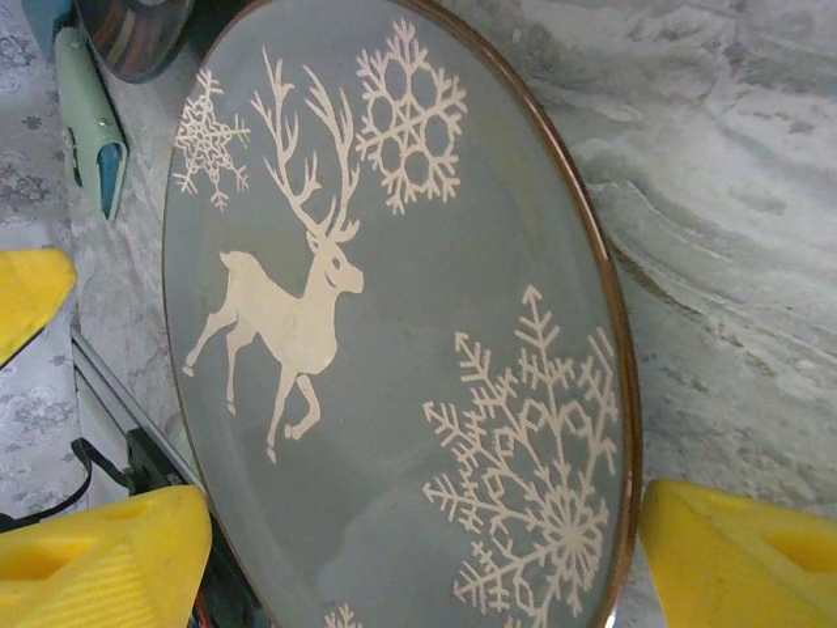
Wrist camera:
**Tell me the gap between the fingertips and the grey reindeer plate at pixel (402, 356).
A. 31 mm B. 54 mm**
B.

